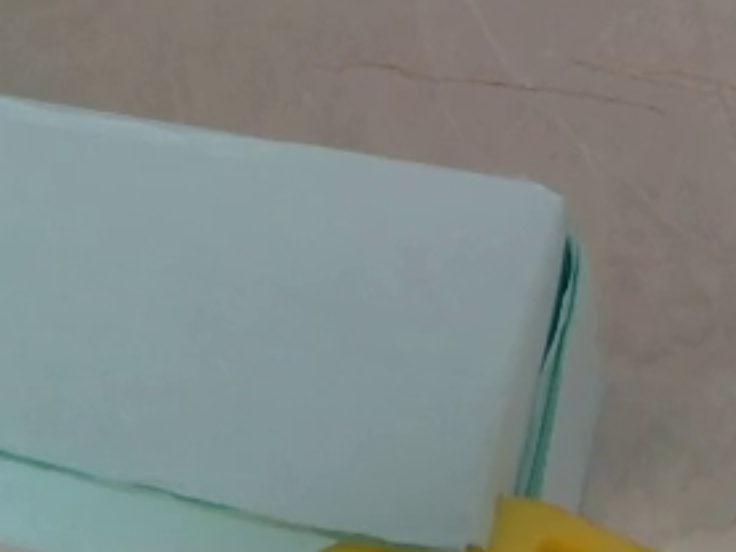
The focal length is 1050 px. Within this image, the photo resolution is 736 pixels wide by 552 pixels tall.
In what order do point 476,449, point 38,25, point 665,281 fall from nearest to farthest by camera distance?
point 476,449 → point 665,281 → point 38,25

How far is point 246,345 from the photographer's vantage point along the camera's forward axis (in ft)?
0.326

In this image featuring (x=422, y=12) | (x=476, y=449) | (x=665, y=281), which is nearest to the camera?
(x=476, y=449)

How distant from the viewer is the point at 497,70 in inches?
8.42

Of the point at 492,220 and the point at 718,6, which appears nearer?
the point at 492,220

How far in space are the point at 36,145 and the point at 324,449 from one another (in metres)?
0.048

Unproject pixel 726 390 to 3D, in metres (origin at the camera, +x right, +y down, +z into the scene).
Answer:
(0.066, 0.021, 0.191)

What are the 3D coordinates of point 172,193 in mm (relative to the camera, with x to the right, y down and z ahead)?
(-20, -9, 109)

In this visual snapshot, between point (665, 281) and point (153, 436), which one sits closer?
point (153, 436)

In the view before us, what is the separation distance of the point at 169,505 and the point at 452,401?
0.027 meters

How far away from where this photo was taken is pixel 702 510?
0.619 feet

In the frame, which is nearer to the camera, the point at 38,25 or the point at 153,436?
the point at 153,436

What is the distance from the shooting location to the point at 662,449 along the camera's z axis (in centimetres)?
19.2

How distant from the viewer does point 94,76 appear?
0.773 ft

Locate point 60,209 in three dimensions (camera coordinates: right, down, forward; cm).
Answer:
(-3.1, -0.7, 11.1)

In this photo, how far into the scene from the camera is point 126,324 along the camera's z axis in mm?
103

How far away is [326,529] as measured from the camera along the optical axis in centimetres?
9.0

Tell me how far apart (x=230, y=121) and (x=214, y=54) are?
1.6cm

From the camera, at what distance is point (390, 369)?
9.5 cm

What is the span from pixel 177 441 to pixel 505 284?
0.033m

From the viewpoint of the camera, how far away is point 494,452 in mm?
89

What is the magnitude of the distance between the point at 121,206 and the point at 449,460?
44mm
